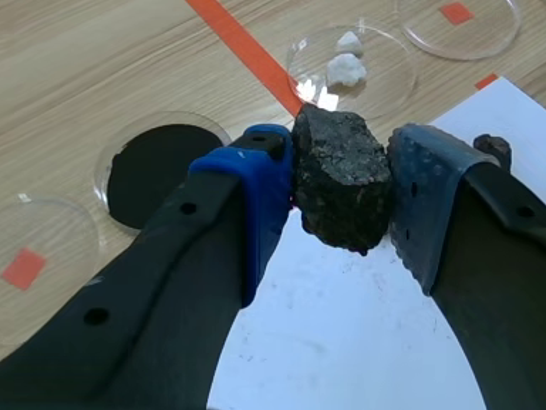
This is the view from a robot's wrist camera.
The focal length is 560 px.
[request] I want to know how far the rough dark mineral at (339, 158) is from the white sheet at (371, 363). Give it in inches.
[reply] 6.9 in.
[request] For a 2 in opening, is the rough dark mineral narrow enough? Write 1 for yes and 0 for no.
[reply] 1
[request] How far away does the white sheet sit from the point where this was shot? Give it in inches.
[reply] 11.2 in.
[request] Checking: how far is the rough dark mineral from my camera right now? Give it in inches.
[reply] 5.8 in.
